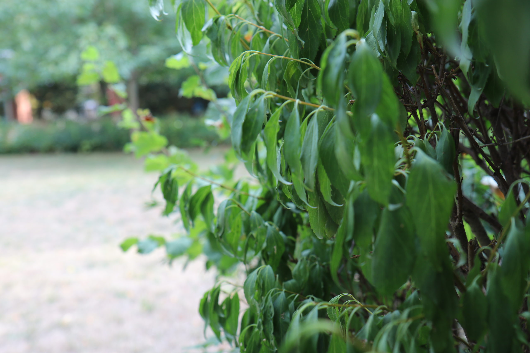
How far away does the green leaf at (430, 204) sit from the point where this was shot?
Answer: 37.2 cm
How far away does the green stem at (288, 58) sit from the point where this was shot?
Answer: 45.0 cm
How far away does the leaf stem at (219, 183) sit from the point where this was shot?
Answer: 65.6 cm
